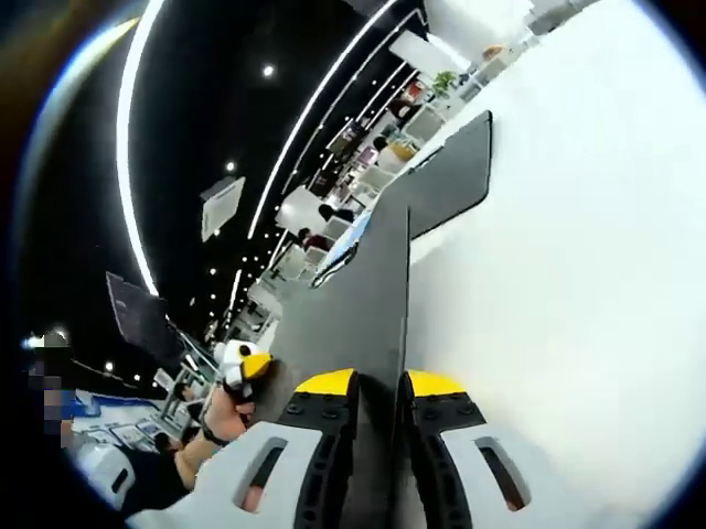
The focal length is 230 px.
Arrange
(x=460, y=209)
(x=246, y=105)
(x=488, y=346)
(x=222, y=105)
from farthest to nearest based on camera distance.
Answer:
(x=246, y=105)
(x=222, y=105)
(x=460, y=209)
(x=488, y=346)

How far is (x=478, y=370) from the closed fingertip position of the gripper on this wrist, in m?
0.056

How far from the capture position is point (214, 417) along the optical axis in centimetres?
23.7

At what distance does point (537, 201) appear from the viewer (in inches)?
6.61

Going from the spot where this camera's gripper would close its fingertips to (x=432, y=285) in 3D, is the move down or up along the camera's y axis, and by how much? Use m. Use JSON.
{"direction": "up", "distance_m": 0.037}

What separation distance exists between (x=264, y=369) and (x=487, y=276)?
0.968ft

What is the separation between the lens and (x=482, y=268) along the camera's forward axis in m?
0.190

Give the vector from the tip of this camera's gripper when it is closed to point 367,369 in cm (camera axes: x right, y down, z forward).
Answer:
(-1.6, 0.6, 0.5)

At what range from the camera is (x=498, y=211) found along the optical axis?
0.217m

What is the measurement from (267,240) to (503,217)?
6.072 meters

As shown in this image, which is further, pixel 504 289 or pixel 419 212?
pixel 419 212

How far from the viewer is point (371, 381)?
0.406 ft

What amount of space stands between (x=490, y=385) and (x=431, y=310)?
104mm

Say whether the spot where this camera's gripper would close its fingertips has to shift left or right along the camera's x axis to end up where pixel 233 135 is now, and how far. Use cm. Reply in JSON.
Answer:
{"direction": "left", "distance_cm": 219.0}

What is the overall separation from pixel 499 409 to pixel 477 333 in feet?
0.203

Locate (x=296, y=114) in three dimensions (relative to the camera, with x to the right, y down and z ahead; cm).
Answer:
(-159.9, -311.2, 373.0)

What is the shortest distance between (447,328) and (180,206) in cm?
392.6

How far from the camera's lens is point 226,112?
2.131 meters

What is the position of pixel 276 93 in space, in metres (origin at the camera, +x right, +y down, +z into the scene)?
(-1.608, -2.844, 2.714)

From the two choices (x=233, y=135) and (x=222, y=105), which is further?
(x=233, y=135)

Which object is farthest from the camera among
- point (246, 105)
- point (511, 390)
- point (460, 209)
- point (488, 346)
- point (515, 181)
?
point (246, 105)

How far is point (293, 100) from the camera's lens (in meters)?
3.293

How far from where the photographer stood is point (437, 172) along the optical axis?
43.9cm

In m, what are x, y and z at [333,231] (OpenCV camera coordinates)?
(-0.633, -0.556, 3.450)

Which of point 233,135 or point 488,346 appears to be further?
point 233,135

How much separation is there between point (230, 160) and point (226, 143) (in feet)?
1.386

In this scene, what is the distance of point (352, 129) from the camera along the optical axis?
10.428ft
